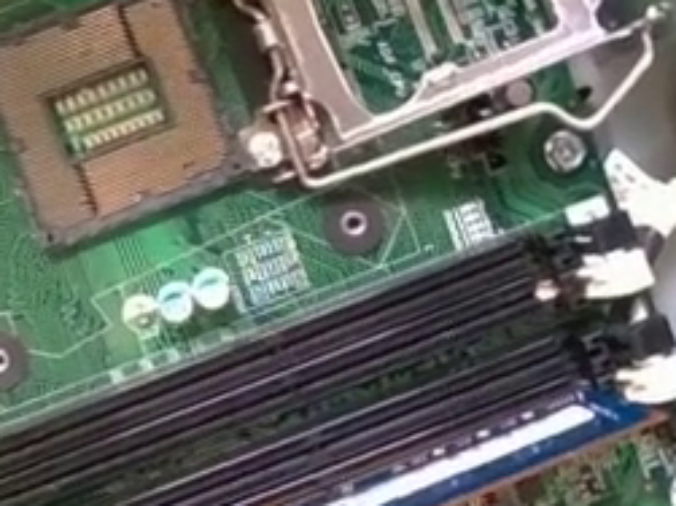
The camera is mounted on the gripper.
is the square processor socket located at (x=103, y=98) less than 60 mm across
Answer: yes
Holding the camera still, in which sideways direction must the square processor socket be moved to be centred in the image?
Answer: right
